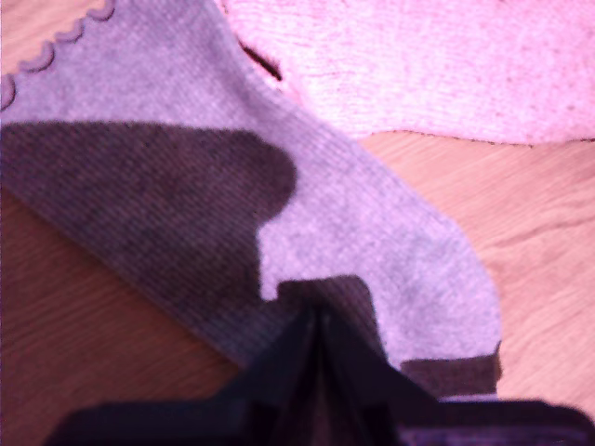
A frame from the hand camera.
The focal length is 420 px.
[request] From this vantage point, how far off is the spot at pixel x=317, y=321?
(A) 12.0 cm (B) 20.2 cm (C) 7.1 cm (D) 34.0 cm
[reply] A
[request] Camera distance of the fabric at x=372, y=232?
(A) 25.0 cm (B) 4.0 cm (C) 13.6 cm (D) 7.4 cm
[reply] C
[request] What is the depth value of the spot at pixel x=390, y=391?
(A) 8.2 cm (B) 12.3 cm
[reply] A
